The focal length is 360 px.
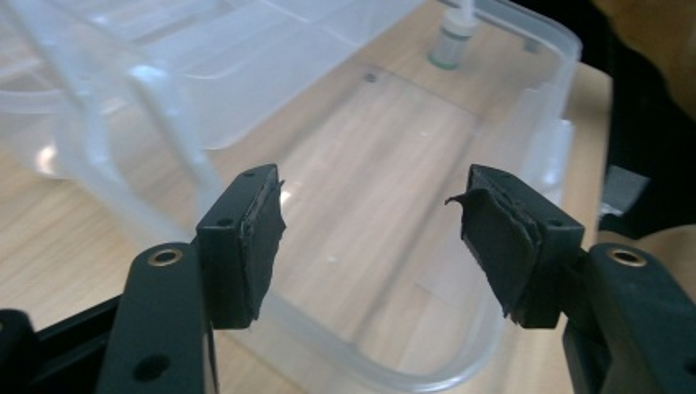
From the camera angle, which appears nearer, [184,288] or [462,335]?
[184,288]

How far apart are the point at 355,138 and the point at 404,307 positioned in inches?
6.02

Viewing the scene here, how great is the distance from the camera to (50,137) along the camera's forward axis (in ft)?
0.846

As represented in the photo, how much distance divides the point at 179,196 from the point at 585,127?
41.7 centimetres

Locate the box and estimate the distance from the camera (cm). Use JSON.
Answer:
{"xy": [407, 143], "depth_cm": 32.3}

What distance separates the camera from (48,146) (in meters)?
0.252

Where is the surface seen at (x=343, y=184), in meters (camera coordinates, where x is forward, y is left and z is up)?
(0.281, 0.003, 0.010)

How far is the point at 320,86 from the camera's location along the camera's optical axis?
0.353 meters

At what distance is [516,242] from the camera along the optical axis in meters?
0.084

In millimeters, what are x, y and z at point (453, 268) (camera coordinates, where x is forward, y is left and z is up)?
(252, -75, -50)

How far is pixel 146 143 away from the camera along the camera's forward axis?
0.270 metres

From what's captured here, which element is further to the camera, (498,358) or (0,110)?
(0,110)

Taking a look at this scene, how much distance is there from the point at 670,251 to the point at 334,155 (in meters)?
0.289

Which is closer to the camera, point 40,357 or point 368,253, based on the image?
point 40,357

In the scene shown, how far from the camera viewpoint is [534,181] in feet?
0.594

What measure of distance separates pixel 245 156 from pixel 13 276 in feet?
0.506

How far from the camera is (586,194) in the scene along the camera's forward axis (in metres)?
0.327

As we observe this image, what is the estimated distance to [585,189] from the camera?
0.331m
